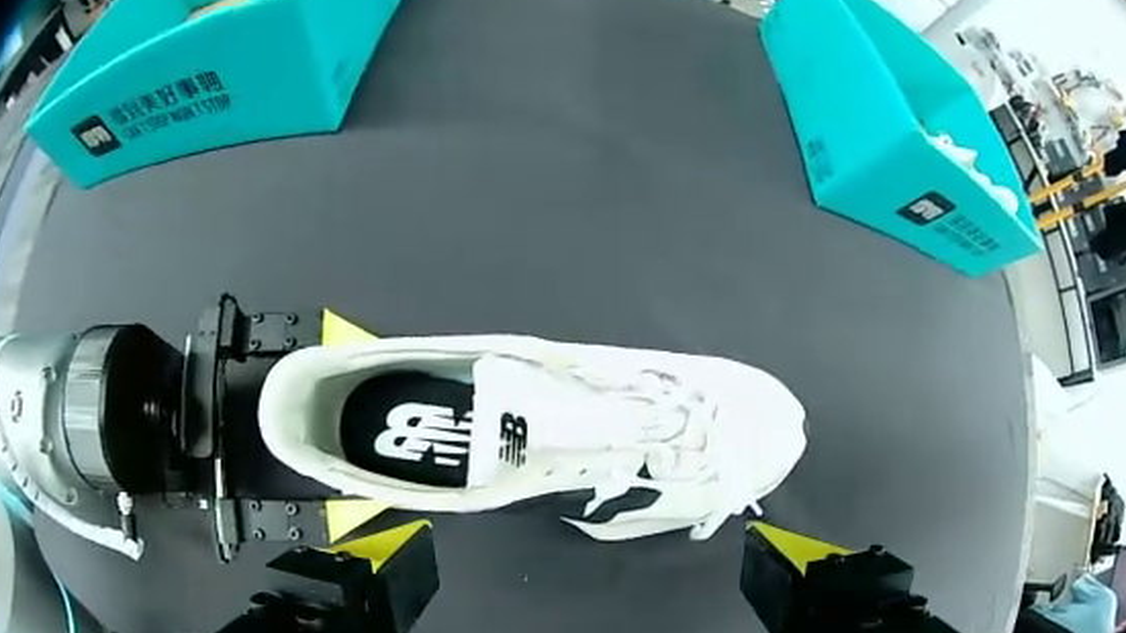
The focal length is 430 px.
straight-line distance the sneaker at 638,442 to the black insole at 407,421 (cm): 11
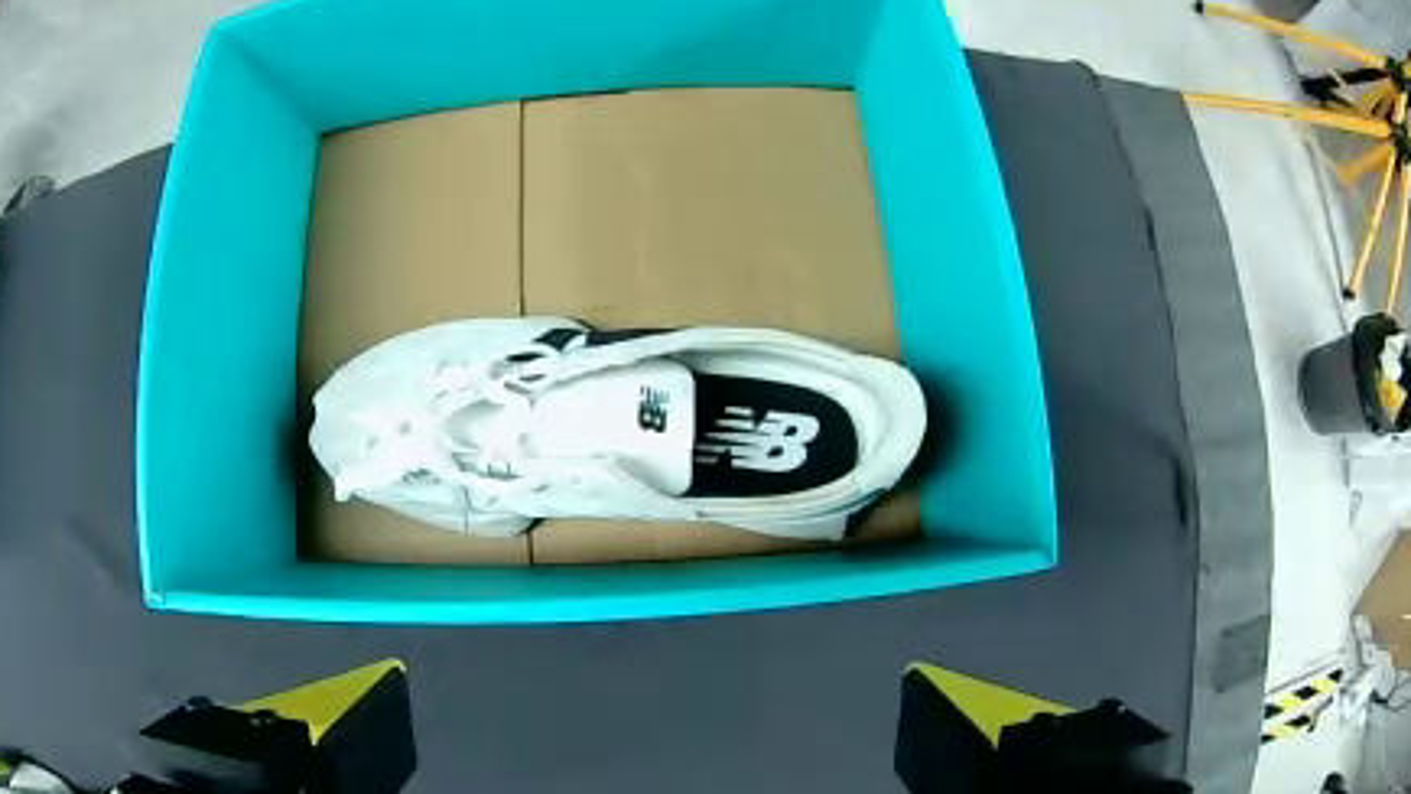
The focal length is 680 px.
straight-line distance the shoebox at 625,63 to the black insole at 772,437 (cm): 23
